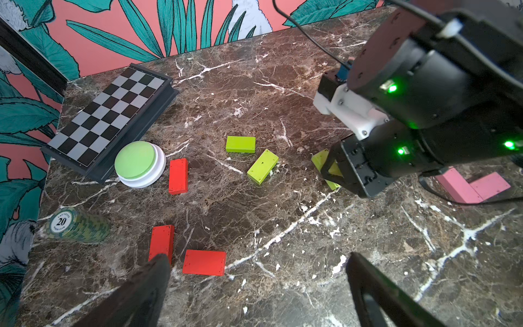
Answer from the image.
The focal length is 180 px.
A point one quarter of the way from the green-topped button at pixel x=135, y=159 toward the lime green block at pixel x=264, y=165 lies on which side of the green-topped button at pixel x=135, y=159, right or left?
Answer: right
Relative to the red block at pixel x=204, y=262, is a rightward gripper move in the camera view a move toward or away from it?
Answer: away from
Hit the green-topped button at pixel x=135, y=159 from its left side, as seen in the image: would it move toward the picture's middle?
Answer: yes
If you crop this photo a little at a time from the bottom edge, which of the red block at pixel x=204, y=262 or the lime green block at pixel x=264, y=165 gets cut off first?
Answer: the red block
